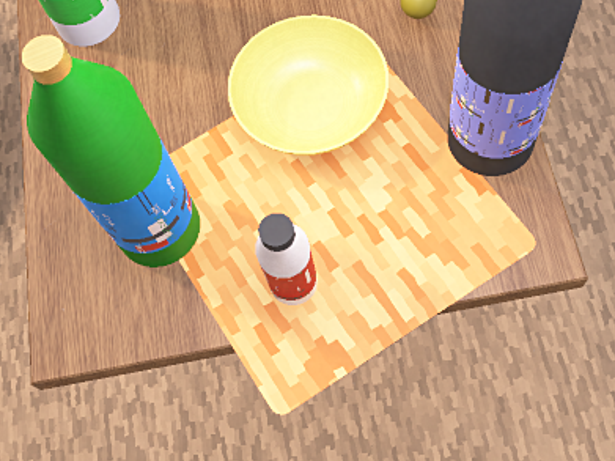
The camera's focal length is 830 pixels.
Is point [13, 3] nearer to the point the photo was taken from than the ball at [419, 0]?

No

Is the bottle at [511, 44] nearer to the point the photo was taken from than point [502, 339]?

Yes

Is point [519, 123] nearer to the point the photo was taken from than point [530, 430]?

Yes

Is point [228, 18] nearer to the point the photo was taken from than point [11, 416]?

Yes

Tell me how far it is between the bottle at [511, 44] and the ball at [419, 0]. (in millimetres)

276

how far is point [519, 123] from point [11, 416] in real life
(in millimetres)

1401

